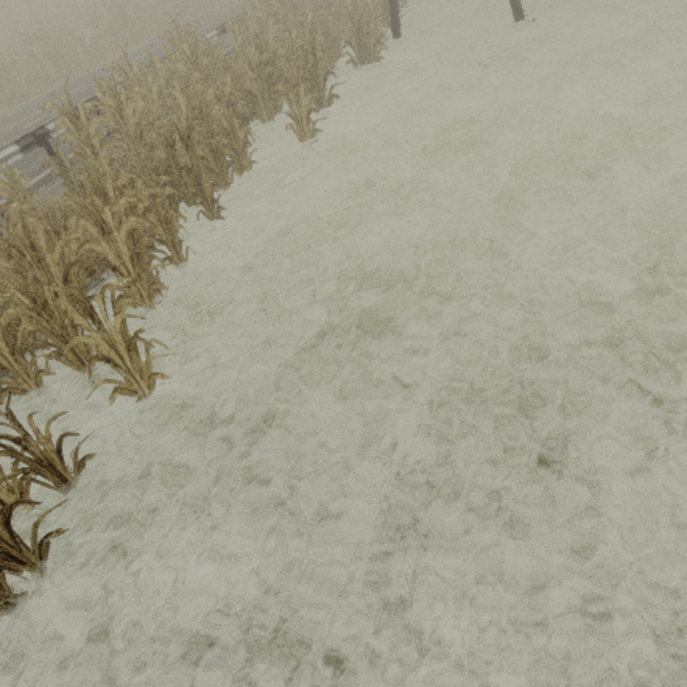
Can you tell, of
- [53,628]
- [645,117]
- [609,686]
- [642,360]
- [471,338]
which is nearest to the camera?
[609,686]

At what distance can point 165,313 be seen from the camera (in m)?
7.27

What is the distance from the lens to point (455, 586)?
12.0 feet

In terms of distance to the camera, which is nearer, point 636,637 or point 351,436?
point 636,637

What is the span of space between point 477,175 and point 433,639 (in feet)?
24.6

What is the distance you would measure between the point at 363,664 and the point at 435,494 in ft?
4.70

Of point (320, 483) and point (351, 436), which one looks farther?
point (351, 436)

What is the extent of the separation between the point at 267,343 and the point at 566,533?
398 centimetres

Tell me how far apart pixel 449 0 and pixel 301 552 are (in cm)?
2551

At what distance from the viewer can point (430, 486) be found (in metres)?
4.32

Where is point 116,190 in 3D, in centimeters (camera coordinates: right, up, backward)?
(-315, 210, -712)

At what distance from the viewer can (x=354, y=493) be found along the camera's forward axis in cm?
443

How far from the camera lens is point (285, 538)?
13.9 feet

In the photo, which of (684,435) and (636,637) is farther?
(684,435)

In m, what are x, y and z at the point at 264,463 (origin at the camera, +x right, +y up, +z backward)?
(-0.77, -1.19, -4.88)

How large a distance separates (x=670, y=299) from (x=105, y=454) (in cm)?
645

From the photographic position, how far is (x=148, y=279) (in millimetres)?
6995

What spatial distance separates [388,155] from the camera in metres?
10.2

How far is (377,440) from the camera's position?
4.83 m

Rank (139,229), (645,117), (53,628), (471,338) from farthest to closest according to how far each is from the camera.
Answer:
(645,117) → (139,229) → (471,338) → (53,628)

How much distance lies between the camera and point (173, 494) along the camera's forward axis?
4810mm

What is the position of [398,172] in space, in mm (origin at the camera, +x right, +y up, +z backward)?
(1041, 3199, -9479)

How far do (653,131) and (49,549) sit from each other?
1055 centimetres
